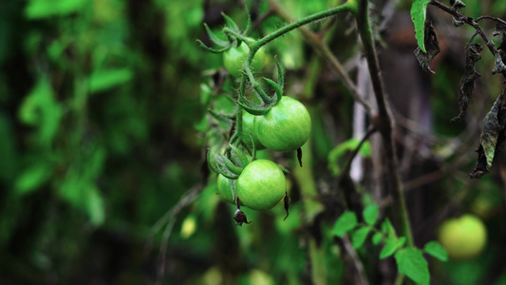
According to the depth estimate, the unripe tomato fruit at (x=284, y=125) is 40.4 cm from the camera.
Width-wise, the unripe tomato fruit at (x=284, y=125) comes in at 3.1 cm.
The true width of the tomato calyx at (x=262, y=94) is 2.9 cm.
